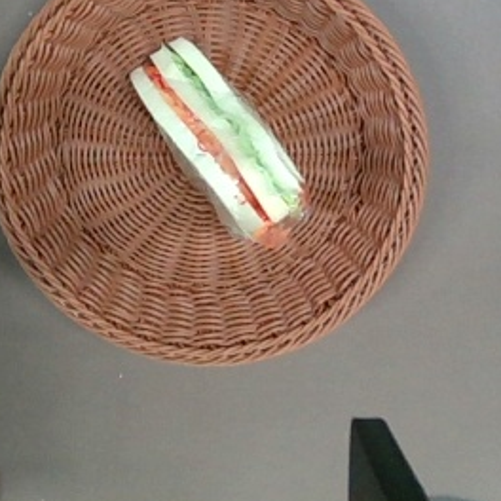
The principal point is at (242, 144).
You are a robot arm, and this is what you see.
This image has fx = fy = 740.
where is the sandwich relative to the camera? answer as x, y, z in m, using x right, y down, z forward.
(-0.014, -0.005, 0.438)
